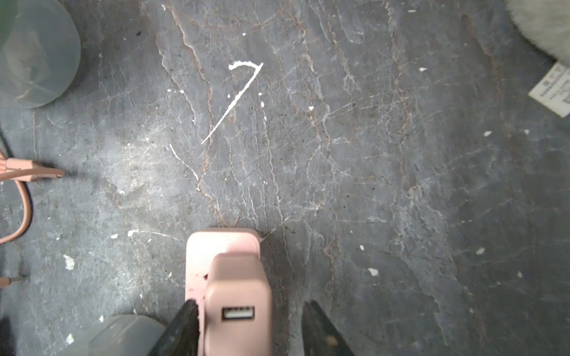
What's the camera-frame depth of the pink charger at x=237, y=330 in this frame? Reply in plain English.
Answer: About 3.1 inches.
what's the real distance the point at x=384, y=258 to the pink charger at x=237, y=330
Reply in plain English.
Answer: approx 4.7 inches
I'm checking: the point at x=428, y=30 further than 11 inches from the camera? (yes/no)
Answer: no
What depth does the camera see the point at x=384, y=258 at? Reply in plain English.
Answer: I'd say 6.6 inches.
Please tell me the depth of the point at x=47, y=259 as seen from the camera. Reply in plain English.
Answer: It's about 6.0 inches away.
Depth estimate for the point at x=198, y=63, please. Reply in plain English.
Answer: Estimated at 6.4 inches.
